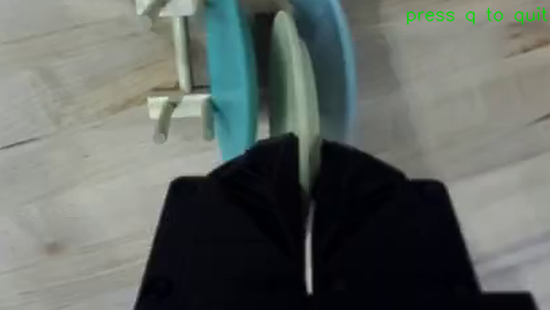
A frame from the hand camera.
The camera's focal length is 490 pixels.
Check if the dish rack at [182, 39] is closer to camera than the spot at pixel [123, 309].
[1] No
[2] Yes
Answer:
2
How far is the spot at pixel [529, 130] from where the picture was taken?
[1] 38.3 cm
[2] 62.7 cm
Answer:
1
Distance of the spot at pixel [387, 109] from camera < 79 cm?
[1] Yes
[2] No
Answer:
1
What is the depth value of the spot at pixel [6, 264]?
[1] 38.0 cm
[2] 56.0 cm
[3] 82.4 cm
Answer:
1
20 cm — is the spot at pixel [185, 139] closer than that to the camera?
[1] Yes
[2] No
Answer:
2
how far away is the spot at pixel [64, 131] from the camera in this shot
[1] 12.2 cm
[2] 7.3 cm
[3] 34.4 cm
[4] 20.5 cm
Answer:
3
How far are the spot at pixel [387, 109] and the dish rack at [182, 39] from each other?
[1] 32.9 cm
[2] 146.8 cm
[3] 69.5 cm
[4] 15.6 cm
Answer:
4
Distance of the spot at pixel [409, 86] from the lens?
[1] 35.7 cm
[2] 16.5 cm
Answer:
1
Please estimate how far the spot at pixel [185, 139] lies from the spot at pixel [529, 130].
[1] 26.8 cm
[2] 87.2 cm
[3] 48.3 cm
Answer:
1
